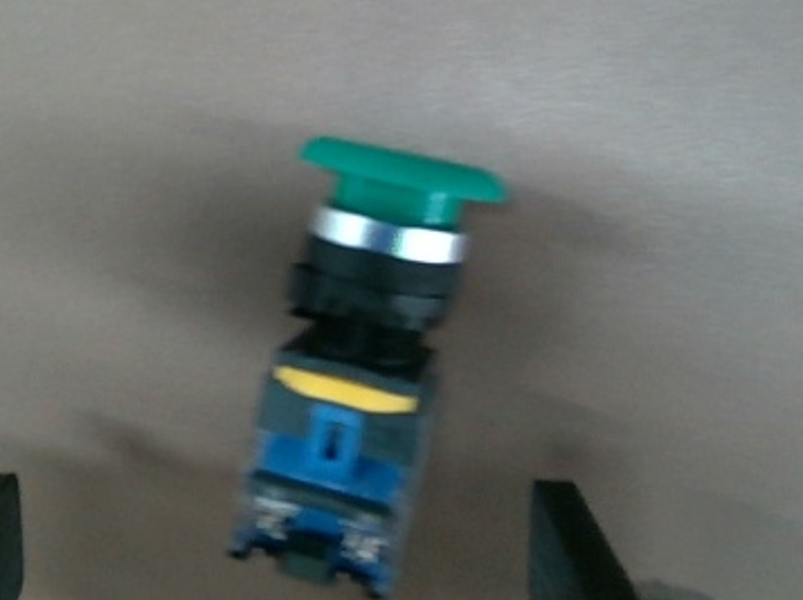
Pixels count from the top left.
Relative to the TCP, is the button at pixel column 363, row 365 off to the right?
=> Yes
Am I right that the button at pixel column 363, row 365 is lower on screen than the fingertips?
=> No
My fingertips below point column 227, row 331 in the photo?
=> Yes
